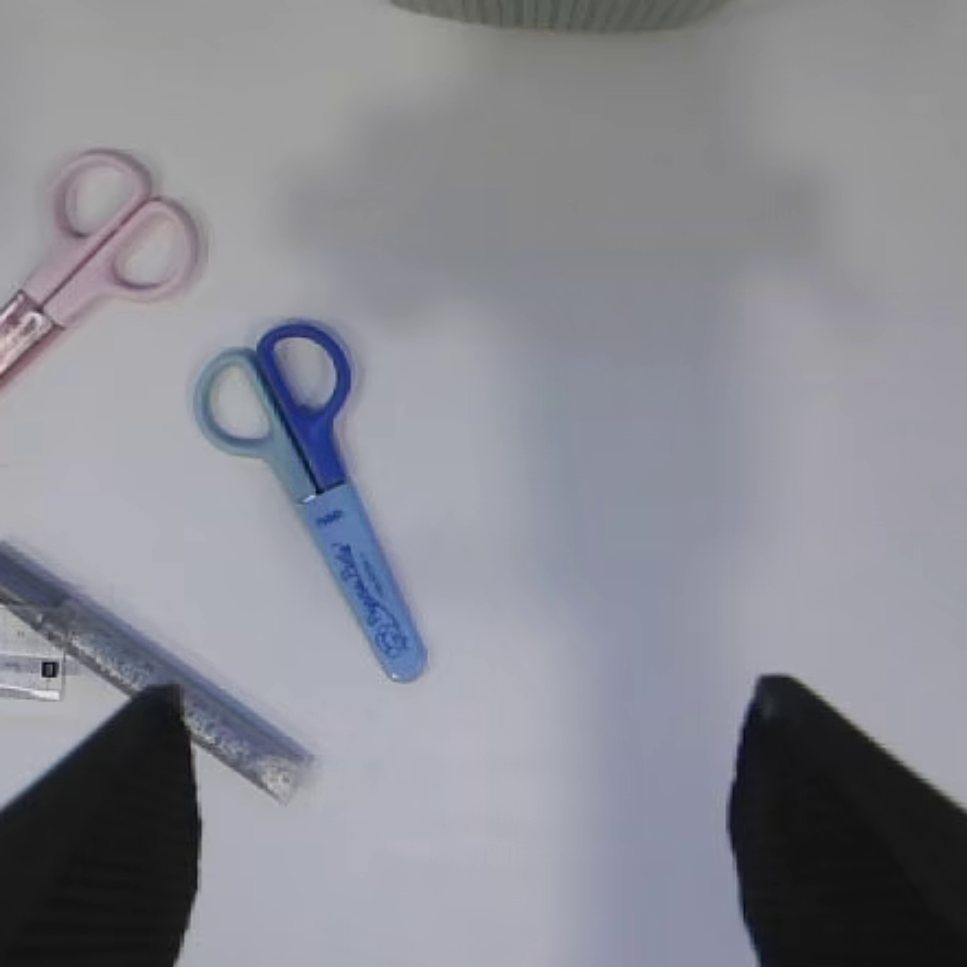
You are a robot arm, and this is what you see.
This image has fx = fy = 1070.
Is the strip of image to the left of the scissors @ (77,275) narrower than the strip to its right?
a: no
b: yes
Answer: b: yes
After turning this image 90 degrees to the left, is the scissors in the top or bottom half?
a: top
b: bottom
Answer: b: bottom
